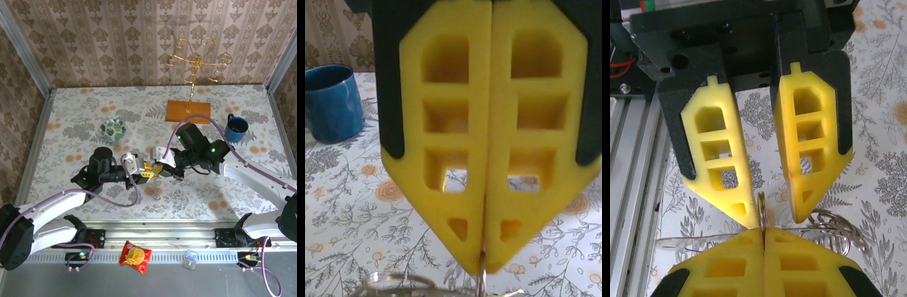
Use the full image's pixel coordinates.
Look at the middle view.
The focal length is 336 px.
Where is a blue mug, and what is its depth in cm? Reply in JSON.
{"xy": [326, 102], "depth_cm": 43.7}
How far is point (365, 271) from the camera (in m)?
0.315
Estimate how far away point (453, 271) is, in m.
0.307
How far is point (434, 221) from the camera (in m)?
0.083
